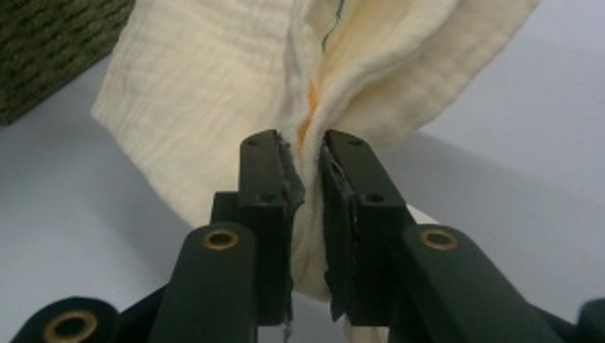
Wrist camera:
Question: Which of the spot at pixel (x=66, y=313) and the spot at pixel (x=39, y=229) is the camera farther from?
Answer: the spot at pixel (x=39, y=229)

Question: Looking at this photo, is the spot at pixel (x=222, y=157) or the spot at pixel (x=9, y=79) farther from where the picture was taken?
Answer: the spot at pixel (x=9, y=79)

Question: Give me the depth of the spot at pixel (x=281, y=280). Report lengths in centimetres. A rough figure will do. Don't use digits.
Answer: eight centimetres

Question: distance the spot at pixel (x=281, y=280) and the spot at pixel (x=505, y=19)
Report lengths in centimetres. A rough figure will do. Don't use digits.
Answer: eleven centimetres

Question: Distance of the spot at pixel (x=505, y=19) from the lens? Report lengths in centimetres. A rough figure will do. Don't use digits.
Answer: fourteen centimetres

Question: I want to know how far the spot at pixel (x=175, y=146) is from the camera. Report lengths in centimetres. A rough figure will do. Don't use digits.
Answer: fifteen centimetres

